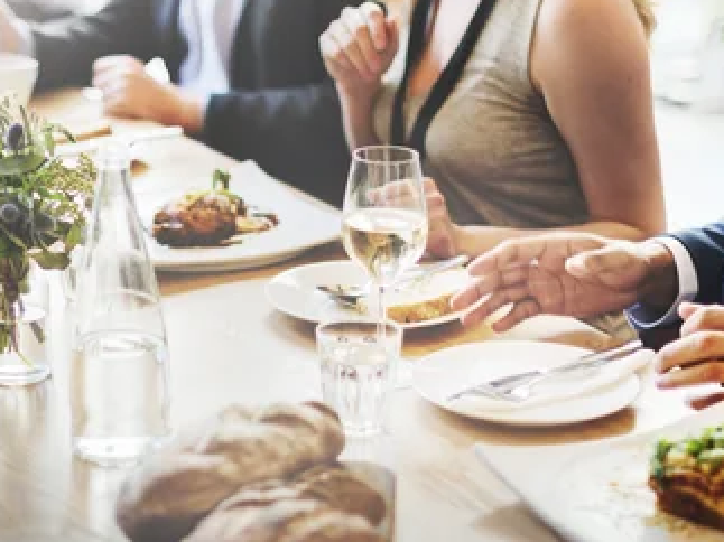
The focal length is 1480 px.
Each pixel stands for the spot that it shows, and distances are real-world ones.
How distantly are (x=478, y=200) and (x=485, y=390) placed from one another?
1116 mm

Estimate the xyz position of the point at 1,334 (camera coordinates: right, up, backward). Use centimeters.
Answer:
(-33, -6, -134)

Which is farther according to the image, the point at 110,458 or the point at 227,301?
the point at 227,301

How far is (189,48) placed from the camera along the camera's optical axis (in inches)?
125

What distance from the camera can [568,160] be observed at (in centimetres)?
228

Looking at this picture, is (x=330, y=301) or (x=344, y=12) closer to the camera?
(x=330, y=301)

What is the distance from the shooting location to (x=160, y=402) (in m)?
1.20

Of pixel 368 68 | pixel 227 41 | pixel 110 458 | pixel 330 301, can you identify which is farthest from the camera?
pixel 227 41

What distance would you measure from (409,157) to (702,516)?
49cm

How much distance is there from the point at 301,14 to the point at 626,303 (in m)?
1.35

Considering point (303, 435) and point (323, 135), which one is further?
point (323, 135)

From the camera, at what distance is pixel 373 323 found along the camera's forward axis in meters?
1.26

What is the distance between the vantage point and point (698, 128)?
4742mm

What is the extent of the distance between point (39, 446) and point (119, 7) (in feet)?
6.60

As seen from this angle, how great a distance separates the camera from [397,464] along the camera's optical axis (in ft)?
3.88

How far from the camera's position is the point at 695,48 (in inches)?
201

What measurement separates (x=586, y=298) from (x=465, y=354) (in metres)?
0.31

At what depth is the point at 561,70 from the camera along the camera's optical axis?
2178 millimetres

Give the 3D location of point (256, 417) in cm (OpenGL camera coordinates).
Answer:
(-7, -10, -104)

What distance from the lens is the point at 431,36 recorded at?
8.07ft

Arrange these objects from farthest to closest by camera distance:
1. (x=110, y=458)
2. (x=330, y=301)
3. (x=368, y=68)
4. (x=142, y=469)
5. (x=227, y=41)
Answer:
(x=227, y=41) → (x=368, y=68) → (x=330, y=301) → (x=110, y=458) → (x=142, y=469)

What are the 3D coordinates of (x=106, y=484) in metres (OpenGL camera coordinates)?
(-0.20, -0.16, -1.13)

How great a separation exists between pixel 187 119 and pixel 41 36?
12.9 inches
